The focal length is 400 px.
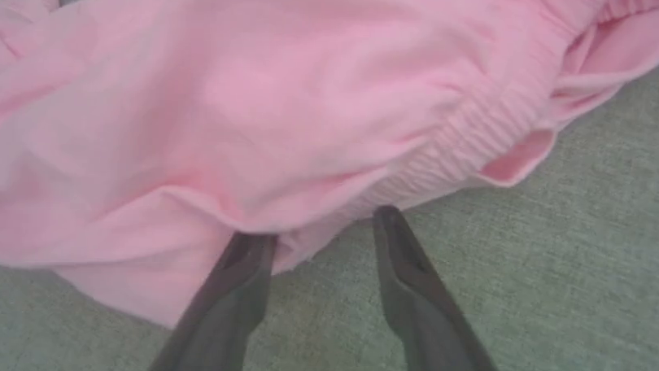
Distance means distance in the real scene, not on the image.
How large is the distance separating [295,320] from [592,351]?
77mm

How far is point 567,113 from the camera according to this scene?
11.6cm

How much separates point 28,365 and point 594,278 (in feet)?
0.599

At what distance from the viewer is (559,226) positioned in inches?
4.44

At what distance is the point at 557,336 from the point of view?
0.105m

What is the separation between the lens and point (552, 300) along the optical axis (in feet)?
0.352

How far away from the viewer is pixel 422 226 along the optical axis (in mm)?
120

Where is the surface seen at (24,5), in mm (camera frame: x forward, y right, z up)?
(191, -156, 93)

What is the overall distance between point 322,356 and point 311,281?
21 millimetres

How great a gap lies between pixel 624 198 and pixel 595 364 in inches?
1.74

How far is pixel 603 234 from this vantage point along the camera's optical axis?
4.33 inches

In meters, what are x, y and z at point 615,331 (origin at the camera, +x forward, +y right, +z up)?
(0.102, 0.071, -0.036)

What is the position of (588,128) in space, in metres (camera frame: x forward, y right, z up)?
(0.120, 0.075, 0.017)

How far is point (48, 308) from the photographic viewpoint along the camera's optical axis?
140mm

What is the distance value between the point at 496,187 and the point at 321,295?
6.0 cm

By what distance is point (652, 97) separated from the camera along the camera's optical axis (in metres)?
0.119

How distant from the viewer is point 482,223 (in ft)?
0.385
